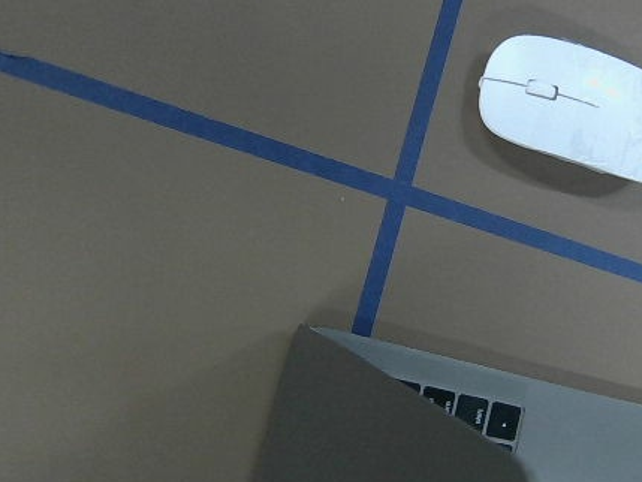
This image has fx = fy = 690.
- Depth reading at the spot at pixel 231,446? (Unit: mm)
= 321
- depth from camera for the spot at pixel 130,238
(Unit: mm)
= 310
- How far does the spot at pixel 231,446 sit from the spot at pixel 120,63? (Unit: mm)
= 177
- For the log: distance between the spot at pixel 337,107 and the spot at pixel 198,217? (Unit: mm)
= 83
